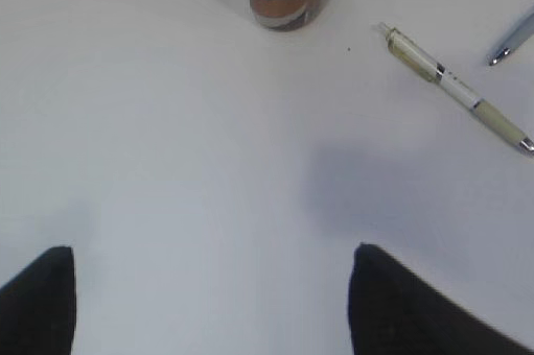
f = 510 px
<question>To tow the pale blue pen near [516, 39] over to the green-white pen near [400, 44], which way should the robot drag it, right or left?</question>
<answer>Left</answer>
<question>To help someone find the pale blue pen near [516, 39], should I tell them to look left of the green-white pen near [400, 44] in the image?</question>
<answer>No</answer>
